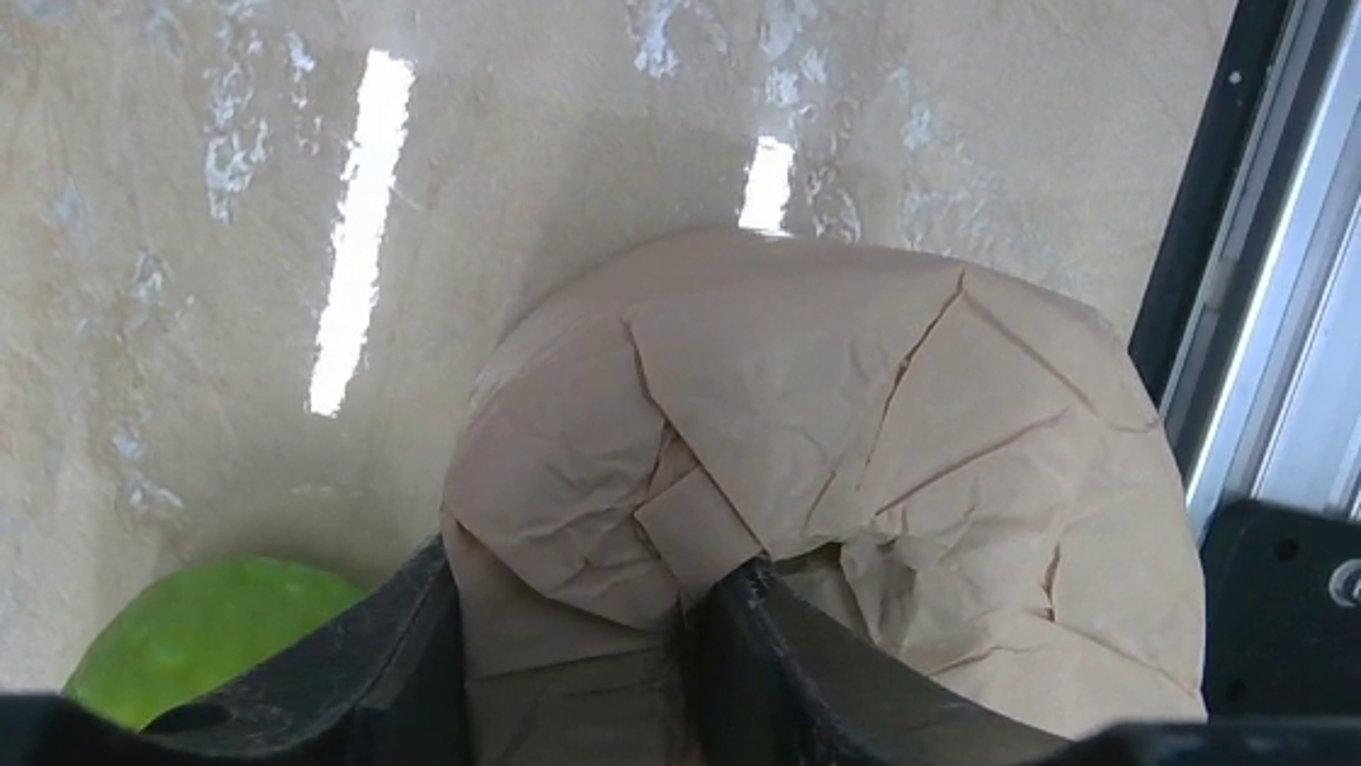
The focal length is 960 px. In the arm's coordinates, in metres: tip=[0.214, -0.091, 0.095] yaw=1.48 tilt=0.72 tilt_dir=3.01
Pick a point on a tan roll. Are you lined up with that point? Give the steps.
Tan roll: at (898, 487)
Spot straight below the gripper: (593, 543)
Offset right in the picture ≈ 0.038 m
Offset up in the picture ≈ 0.014 m
Picture right, in the arm's axes = (cos(yaw), sin(yaw)) = (cos(1.48), sin(1.48)) = (0.091, 0.996)
Picture up, in the arm's axes = (-sin(yaw), cos(yaw)) = (-0.996, 0.091)
Move = offset right × picture right + offset up × picture up = 0.038 × (0.091, 0.996) + 0.014 × (-0.996, 0.091) = (-0.010, 0.039) m
Target = tip + move = (0.214, -0.091) + (-0.010, 0.039) = (0.204, -0.052) m
Length of the move = √((-0.010)² + 0.039²) = 0.040 m
Lined up (within 0.02 m)? 0.040 ≥ 0.02, so no
